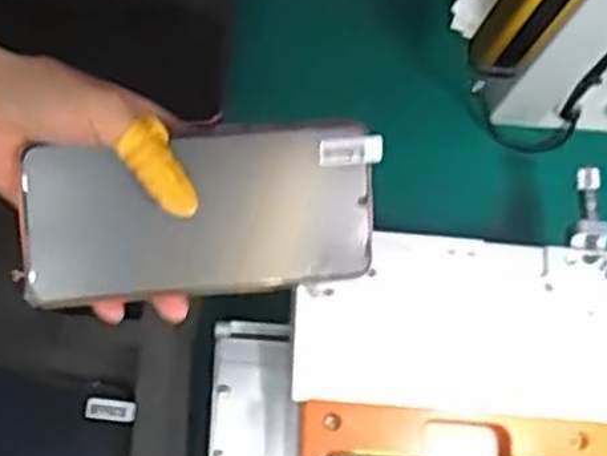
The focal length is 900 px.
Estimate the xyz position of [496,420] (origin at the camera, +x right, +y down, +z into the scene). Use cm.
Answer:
(10.6, 10.7, 52.5)

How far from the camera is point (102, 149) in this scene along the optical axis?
388 millimetres

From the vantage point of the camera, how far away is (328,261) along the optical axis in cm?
42.8

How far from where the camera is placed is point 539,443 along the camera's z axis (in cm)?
52.1

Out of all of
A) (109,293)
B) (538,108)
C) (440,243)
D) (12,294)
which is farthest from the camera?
(538,108)

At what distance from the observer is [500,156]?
2.414 ft

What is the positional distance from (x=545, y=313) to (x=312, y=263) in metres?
0.199

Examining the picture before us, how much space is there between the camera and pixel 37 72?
37.5cm

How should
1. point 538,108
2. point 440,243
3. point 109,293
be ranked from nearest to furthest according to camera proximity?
point 109,293, point 440,243, point 538,108

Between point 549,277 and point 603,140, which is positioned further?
point 603,140

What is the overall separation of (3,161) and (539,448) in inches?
12.96

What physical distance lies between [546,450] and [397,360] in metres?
0.092

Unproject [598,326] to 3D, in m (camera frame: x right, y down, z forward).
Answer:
(0.175, 0.059, 0.568)

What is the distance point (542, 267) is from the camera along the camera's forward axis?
1.876ft

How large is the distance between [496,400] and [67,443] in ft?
0.801

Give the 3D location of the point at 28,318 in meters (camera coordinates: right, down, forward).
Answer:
(-0.159, 0.052, 0.510)

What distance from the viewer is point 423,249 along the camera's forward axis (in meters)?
0.566

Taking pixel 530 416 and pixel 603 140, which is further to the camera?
pixel 603 140

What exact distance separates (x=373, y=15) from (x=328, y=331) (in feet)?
1.009

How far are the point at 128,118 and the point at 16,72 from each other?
52 mm

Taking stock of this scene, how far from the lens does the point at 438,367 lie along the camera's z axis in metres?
0.535

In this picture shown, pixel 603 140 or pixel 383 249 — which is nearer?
pixel 383 249

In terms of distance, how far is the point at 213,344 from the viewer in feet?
1.858
